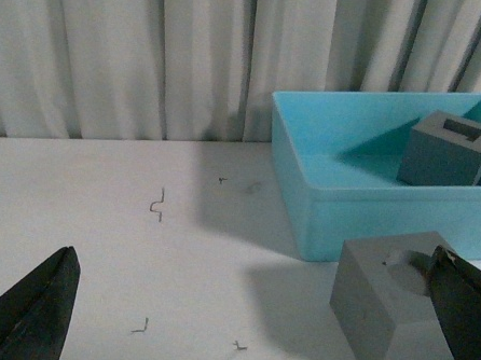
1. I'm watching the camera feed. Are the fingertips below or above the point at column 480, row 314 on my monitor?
Above
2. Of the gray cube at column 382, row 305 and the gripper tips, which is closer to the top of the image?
The gripper tips
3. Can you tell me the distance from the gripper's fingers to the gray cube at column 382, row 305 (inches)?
Approx. 10.1 in
